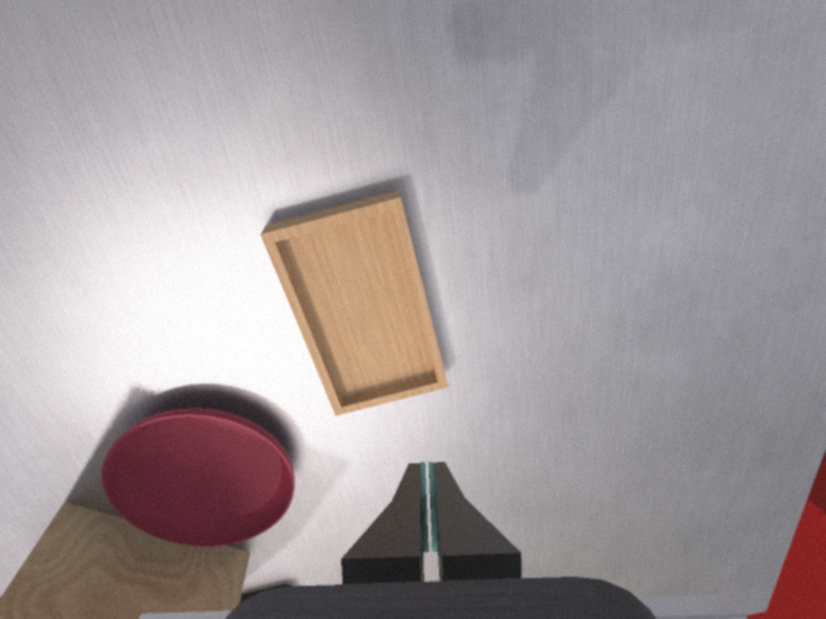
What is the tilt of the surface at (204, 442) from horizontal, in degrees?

0

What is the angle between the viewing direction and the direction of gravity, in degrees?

28

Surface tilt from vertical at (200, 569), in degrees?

0

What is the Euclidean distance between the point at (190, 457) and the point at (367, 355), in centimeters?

13.5

